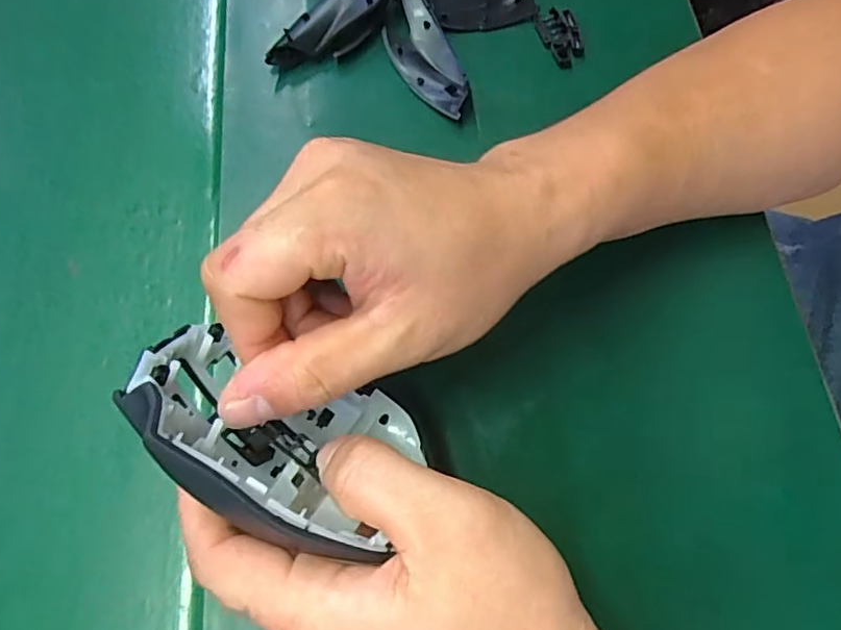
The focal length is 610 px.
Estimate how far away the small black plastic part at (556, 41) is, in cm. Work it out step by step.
Endpoints: (540, 11), (569, 68)
True size ≈ 4.1 cm
Apparent size = √((569 - 540)² + (68 - 11)²) = 64 px
Distance from the camera = focal length × true size / apparent size = 610 × 4.1 / 64 = 39.1 cm
